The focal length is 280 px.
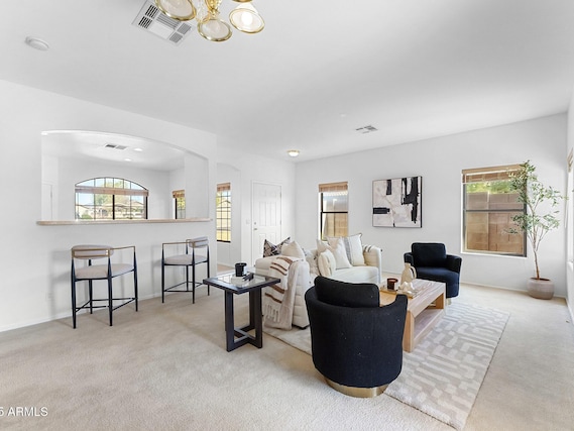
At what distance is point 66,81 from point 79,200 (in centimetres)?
520

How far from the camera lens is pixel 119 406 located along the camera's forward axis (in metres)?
1.86

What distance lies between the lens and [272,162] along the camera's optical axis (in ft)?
22.9

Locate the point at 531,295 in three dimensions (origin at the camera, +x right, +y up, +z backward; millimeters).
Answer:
(3547, -1156, -3872)

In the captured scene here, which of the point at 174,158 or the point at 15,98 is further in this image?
the point at 174,158

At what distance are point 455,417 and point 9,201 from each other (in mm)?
4487

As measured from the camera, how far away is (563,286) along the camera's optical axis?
3870 mm

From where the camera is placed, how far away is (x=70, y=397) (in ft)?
6.45

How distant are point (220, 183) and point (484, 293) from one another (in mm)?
5859

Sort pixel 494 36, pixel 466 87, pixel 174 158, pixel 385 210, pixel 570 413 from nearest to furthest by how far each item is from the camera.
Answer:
pixel 570 413 → pixel 494 36 → pixel 466 87 → pixel 385 210 → pixel 174 158

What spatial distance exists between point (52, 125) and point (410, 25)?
392 cm

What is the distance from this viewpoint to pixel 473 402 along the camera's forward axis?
1784 millimetres

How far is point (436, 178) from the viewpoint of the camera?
5.04 metres

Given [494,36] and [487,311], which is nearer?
[494,36]

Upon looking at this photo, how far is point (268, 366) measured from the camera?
7.43 feet

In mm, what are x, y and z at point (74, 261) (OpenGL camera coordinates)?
(-2478, -542, -3350)

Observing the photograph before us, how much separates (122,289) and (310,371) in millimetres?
3042

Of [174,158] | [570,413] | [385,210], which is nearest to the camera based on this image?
[570,413]

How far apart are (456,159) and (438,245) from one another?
175cm

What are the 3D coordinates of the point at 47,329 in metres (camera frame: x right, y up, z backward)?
(-2.56, -1.22, -3.09)

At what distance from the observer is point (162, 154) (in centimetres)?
640

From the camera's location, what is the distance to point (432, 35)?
7.14ft
